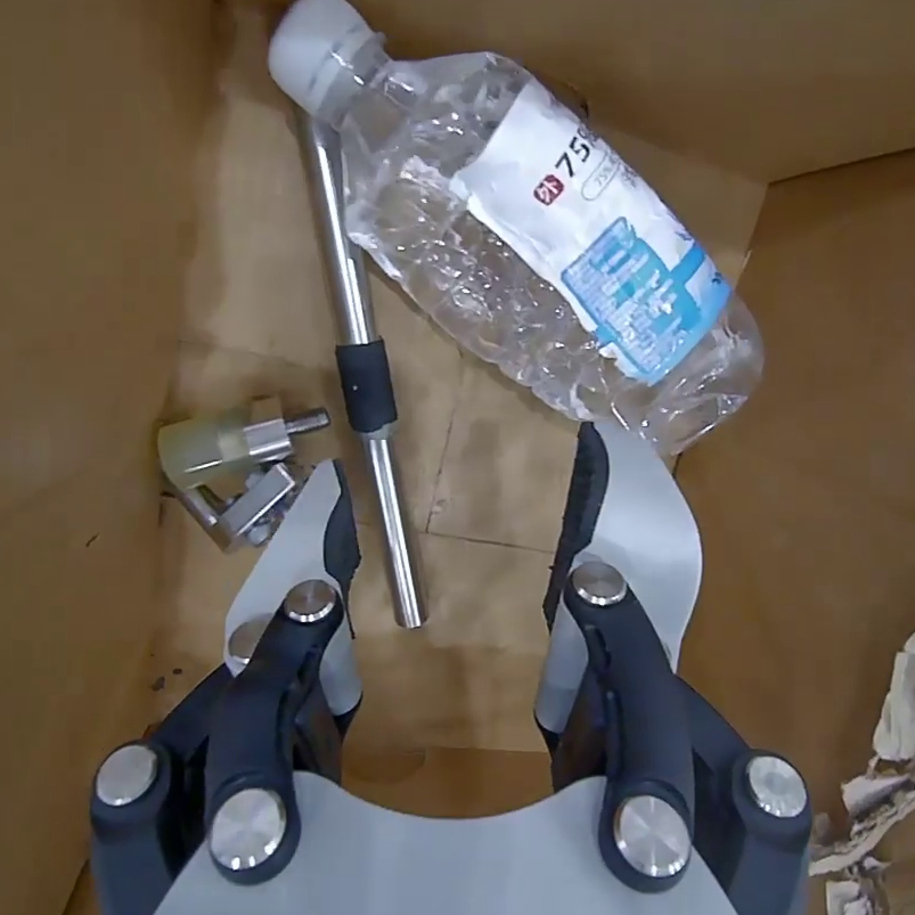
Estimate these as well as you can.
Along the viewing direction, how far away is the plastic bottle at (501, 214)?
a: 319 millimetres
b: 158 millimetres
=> b
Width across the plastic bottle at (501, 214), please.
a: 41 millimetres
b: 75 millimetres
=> b
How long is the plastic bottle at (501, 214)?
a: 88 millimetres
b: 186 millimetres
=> b
